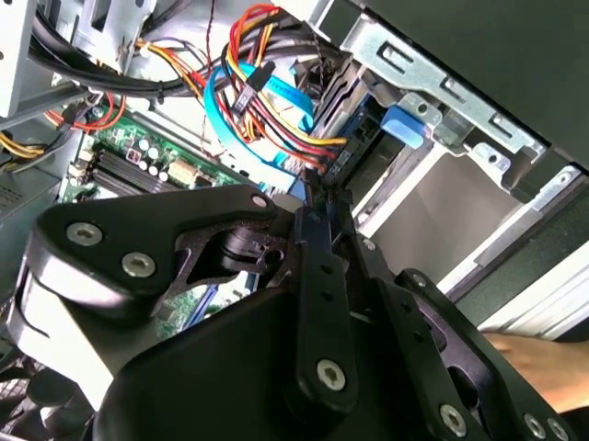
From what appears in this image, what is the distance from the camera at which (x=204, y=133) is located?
304mm

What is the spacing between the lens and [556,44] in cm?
11.0

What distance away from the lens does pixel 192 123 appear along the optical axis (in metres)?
0.301

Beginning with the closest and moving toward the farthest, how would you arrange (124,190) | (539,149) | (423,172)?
1. (539,149)
2. (423,172)
3. (124,190)

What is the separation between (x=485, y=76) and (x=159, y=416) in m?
0.127

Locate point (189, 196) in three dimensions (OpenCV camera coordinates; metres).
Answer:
(-0.028, -0.006, 0.099)

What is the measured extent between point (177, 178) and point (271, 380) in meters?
0.269

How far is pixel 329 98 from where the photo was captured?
0.215 metres

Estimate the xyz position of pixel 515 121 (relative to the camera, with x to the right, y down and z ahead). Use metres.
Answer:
(0.078, -0.034, 0.127)

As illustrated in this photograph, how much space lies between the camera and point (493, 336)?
405 millimetres

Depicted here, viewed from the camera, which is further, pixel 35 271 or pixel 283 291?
pixel 283 291

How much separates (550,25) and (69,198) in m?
0.368

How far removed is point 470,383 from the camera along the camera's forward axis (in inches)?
3.72

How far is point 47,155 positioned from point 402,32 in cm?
31.2

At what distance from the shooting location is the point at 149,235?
79mm

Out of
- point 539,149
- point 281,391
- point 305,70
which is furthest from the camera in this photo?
point 305,70

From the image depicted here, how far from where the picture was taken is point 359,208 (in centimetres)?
16.6

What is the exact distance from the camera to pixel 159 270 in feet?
0.237

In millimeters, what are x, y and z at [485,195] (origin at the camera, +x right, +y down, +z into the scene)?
(102, -12, 191)

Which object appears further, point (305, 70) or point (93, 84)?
point (305, 70)

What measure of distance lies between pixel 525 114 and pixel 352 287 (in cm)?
8.2

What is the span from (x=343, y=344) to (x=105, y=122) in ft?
0.958

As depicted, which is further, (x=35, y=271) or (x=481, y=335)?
(x=481, y=335)
